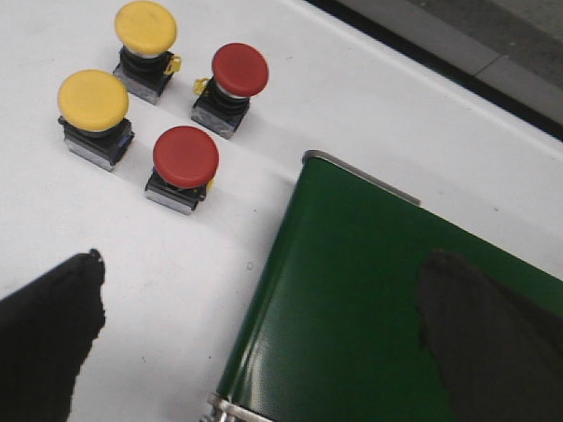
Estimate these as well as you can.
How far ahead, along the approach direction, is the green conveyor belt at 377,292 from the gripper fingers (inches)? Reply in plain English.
Roughly 5.5 inches ahead of the tips.
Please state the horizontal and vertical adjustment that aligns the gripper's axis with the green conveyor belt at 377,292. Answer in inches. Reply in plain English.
It's 2.8 inches right and 3.5 inches down in the gripper's frame.
